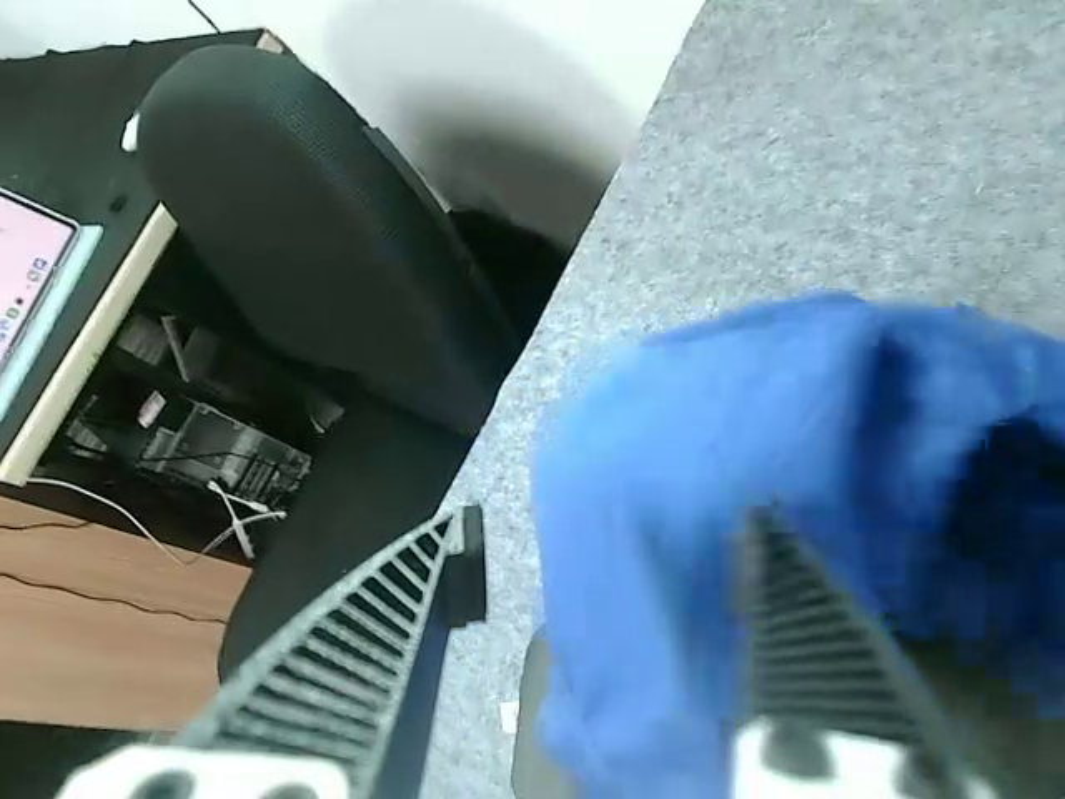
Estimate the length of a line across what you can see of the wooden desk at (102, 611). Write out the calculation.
True span ≈ 28.1 cm
Edge pixels: (70, 724), (124, 535)
Span in the image = √((124 - 70)² + (724 - 535)²) = 197 px
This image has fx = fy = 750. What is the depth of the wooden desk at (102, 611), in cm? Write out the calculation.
Depth = focal length × true span / span in the image = 750 × 28.1 / 197 = 107.0 cm
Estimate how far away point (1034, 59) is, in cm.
38.5
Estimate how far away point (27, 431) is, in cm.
78.8
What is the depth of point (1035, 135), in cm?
36.9
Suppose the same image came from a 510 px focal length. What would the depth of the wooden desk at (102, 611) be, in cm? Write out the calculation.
Depth = focal length × true span / span in the image = 510 × 28.1 / 197 = 72.7 cm
